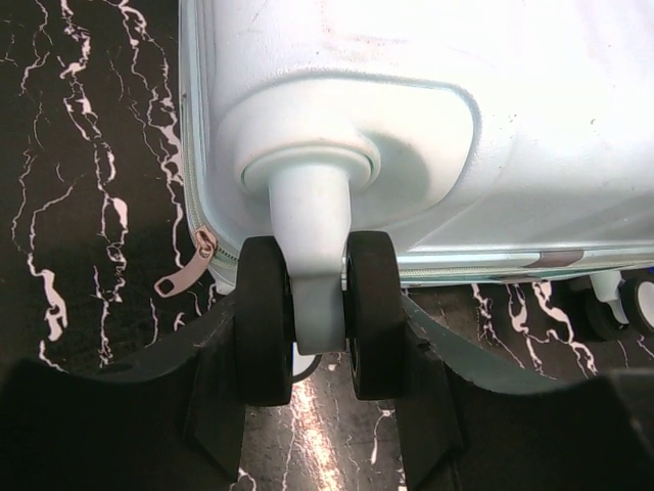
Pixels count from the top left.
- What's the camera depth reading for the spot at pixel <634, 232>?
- Depth: 20.6 cm.
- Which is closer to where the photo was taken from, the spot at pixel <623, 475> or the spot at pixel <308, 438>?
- Closer: the spot at pixel <623, 475>
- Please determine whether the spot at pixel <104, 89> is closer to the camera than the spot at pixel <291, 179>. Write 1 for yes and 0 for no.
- 0
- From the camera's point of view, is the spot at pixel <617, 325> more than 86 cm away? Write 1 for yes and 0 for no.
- 0
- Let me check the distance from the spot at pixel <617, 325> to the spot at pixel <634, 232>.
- Approximately 22.6 cm.
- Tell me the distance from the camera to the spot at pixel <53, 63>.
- The camera is 33.8 cm from the spot at pixel <53, 63>.
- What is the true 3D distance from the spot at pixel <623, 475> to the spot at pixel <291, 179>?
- roughly 9.8 cm
